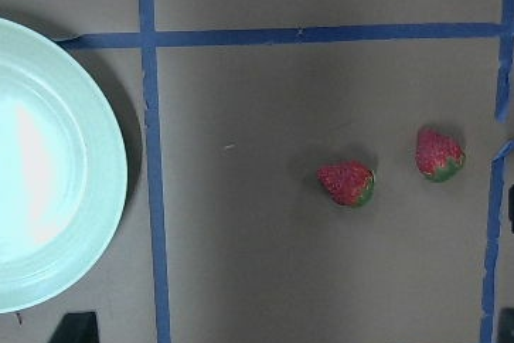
range to the strawberry located at [346, 182]: 0.433 m
width across the strawberry located at [346, 182]: 0.033 m
